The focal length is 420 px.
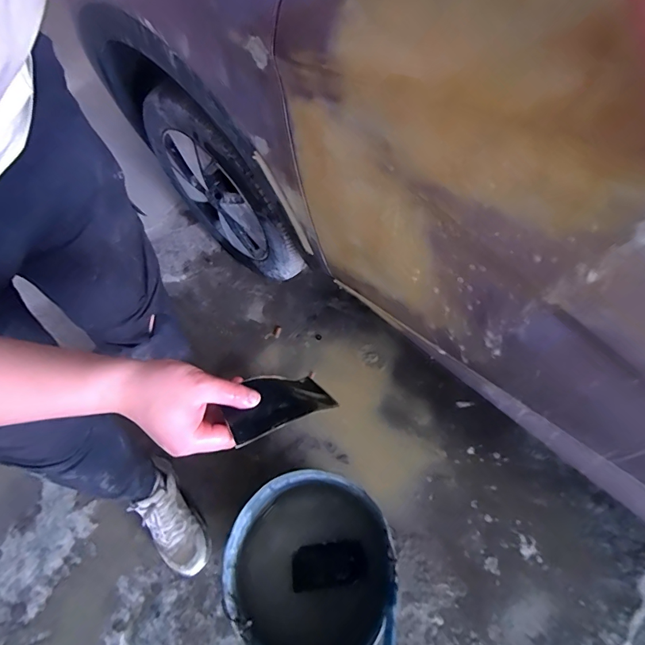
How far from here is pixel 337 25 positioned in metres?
0.424

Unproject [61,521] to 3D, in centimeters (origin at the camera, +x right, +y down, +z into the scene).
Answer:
(-66.9, 50.4, 111.5)

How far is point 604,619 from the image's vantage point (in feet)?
3.005

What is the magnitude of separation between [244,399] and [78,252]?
38.7cm

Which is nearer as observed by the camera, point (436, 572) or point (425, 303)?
point (425, 303)

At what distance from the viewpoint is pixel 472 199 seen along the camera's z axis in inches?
17.93

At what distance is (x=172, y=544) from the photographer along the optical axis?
0.992 metres

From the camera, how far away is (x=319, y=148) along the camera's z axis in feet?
1.938

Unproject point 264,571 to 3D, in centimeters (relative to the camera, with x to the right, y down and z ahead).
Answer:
(-13.2, 56.4, 100.5)

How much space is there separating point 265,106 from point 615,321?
546mm

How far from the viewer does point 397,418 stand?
1.185 m

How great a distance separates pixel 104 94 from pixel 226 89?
109.5 cm

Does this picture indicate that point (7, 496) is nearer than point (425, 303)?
No

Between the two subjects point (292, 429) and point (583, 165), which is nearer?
point (583, 165)

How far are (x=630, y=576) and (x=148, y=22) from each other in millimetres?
1481

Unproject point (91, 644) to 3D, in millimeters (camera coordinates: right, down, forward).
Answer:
(-506, 699, 977)

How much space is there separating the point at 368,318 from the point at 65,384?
1.032m

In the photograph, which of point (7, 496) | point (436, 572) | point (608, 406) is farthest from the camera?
point (7, 496)

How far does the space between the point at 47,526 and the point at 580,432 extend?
1247 millimetres

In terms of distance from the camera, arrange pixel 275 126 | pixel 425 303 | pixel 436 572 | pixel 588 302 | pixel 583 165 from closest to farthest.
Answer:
1. pixel 583 165
2. pixel 588 302
3. pixel 275 126
4. pixel 425 303
5. pixel 436 572

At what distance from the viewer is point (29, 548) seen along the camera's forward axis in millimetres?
1089

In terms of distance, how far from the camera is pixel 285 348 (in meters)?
1.316

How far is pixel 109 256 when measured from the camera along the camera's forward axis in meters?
0.661
